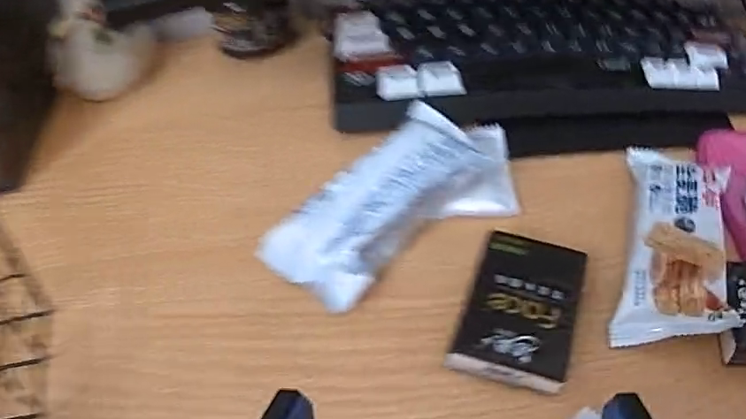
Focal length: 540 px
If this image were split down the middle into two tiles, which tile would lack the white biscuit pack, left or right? left
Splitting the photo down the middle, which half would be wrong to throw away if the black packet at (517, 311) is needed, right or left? right
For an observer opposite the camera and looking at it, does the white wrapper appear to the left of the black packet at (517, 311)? no
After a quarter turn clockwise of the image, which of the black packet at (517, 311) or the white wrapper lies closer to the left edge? the black packet
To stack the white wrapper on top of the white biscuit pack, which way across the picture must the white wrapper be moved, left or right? right
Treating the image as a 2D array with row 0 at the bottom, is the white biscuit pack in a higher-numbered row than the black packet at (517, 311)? yes
